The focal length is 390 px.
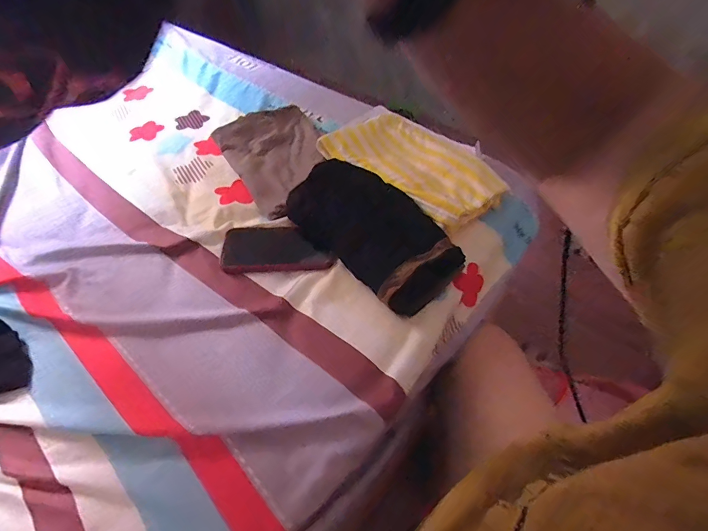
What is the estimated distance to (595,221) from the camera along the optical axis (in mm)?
254

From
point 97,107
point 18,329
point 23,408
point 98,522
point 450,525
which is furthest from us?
point 97,107

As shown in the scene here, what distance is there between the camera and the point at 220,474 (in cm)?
39.4

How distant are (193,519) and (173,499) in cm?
2.8

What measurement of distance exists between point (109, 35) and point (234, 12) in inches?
12.38

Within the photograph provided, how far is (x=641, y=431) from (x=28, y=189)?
853 millimetres

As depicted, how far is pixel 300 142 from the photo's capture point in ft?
2.21

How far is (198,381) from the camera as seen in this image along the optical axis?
0.46m

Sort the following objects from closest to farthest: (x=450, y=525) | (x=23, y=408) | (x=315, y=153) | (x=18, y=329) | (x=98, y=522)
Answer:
1. (x=450, y=525)
2. (x=98, y=522)
3. (x=23, y=408)
4. (x=18, y=329)
5. (x=315, y=153)

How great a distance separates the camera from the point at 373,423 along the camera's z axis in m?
0.43

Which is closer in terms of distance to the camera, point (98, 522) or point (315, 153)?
point (98, 522)

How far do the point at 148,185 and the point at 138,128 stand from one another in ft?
0.53

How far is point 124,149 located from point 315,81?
40.5cm

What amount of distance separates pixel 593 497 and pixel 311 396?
304 mm

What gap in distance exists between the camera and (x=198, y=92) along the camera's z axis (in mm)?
802

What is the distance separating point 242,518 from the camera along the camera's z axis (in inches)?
14.69

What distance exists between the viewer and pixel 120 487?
0.39 m

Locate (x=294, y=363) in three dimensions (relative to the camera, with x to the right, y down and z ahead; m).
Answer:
(-0.074, 0.121, 0.476)

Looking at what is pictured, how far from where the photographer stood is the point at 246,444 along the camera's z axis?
416mm

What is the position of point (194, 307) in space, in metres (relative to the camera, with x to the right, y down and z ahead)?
(-0.214, 0.056, 0.518)

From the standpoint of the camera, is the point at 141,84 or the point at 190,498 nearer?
the point at 190,498

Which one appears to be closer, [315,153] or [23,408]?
[23,408]

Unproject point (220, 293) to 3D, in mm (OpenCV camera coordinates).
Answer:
(-184, 38, 531)
